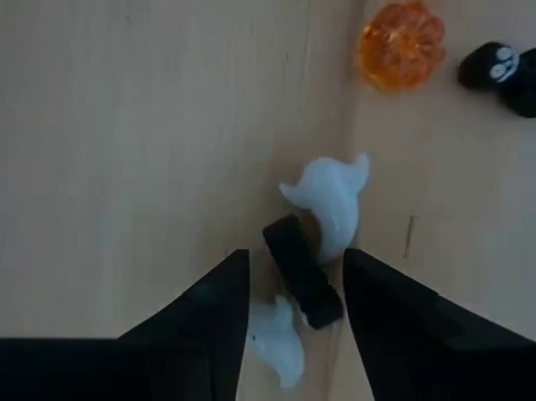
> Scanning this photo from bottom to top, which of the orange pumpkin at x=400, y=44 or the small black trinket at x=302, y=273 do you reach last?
The orange pumpkin.
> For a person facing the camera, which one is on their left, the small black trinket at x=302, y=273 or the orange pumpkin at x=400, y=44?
The orange pumpkin.
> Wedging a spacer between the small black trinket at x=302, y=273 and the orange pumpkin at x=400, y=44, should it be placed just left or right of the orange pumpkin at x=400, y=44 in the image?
Left.
